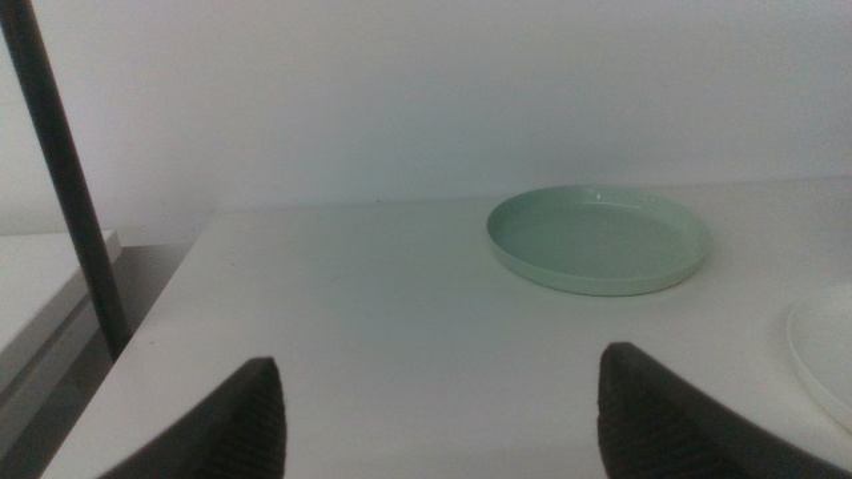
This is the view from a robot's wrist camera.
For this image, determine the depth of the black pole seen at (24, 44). About 34.8 centimetres
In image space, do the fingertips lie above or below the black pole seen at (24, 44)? Below
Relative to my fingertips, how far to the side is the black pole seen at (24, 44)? Left by 23.5 centimetres
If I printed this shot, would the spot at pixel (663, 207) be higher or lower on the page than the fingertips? Higher
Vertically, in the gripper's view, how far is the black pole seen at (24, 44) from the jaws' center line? Up by 5.3 centimetres
